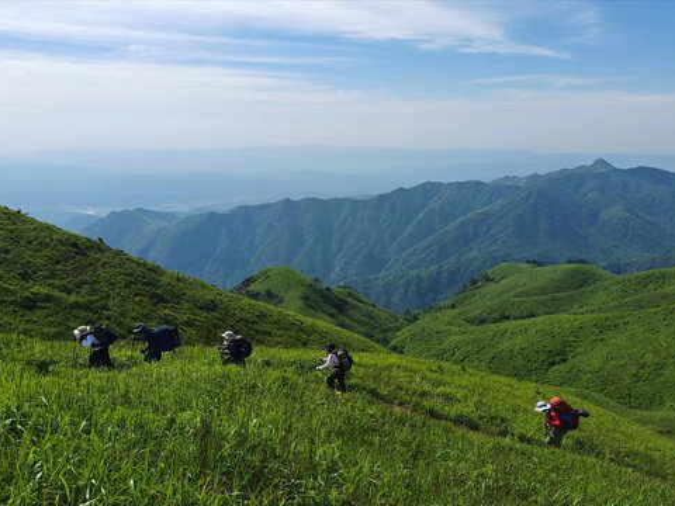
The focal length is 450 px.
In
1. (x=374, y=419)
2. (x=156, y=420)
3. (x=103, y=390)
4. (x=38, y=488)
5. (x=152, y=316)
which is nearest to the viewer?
(x=38, y=488)

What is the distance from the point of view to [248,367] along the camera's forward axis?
13.9m

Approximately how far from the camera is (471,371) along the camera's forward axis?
28.5m

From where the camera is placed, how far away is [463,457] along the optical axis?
949 cm

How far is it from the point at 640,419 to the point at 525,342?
3050 cm

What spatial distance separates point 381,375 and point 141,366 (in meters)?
9.93

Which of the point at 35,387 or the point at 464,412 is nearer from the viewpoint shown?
the point at 35,387

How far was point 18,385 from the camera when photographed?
22.8ft

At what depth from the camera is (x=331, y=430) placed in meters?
8.69

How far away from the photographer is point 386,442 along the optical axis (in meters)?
8.96

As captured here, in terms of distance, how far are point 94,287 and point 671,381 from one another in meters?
57.8

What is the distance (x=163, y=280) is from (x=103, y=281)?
23.0 ft

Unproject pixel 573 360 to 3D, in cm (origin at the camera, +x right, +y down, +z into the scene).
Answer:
(3199, 1463, 5997)

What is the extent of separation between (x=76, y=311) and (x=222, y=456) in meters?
28.2

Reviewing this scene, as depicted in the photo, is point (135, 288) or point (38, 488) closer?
point (38, 488)

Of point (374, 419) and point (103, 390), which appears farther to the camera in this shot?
point (374, 419)

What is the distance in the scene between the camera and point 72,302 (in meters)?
30.1

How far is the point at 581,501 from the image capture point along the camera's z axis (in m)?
8.10

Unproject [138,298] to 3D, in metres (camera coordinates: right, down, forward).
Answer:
(-15.26, 3.53, 35.04)

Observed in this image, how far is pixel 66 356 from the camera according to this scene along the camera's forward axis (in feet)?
50.7

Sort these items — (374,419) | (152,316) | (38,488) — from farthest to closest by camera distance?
(152,316) → (374,419) → (38,488)

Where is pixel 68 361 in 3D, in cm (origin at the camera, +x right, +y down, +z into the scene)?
(-853, 347, 1454)

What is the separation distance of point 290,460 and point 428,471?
2.76 m
